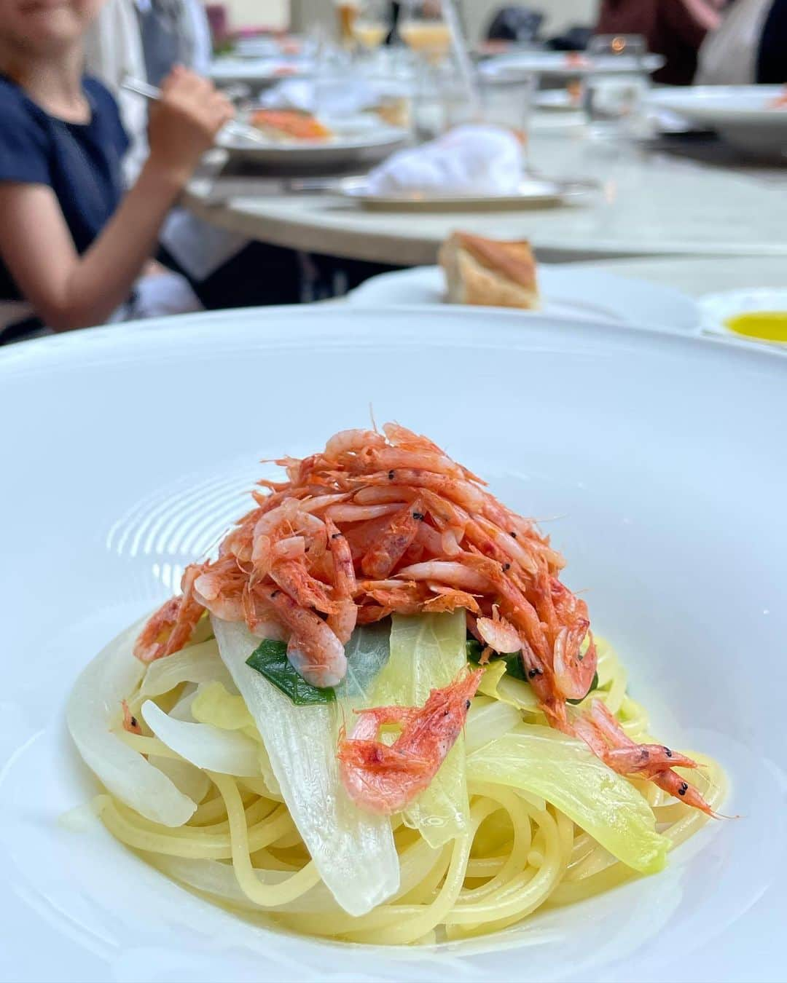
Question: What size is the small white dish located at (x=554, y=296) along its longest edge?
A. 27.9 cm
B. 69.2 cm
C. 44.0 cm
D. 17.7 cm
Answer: D. 17.7 cm

